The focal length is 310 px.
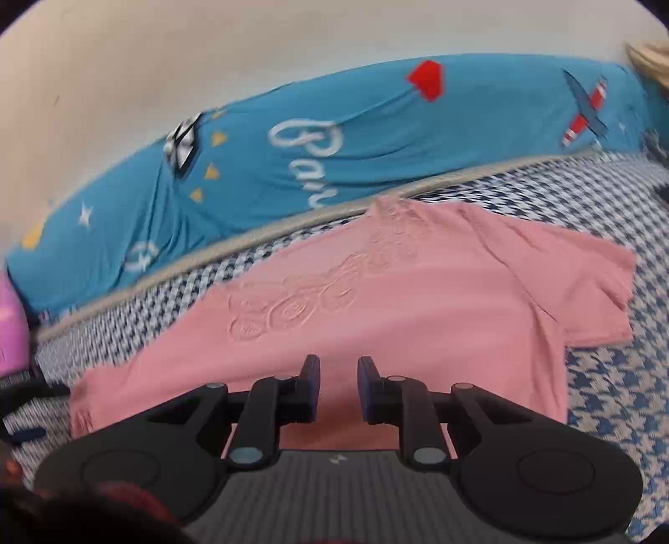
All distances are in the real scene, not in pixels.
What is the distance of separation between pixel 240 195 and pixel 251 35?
23.8 centimetres

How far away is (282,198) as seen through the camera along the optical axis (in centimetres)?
36.6

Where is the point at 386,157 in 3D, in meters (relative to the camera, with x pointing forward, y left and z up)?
(0.350, -0.060, 0.162)

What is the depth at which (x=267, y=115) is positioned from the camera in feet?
1.057

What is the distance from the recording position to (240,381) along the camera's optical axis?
8.97 inches

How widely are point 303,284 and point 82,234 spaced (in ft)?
1.241

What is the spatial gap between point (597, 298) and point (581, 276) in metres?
0.026

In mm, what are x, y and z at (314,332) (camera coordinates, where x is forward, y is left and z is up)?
(246, 18, -33)

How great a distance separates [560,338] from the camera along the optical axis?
179 millimetres

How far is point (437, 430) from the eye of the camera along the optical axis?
0.063 m

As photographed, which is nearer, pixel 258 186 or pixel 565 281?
pixel 565 281

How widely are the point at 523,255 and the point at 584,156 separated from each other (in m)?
0.307

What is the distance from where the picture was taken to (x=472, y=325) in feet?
0.683

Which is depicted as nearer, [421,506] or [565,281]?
[421,506]

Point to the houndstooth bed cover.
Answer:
[619, 385]

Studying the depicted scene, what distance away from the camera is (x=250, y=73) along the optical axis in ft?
1.134

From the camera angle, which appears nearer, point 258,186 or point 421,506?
point 421,506

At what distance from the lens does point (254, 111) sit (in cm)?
32.2
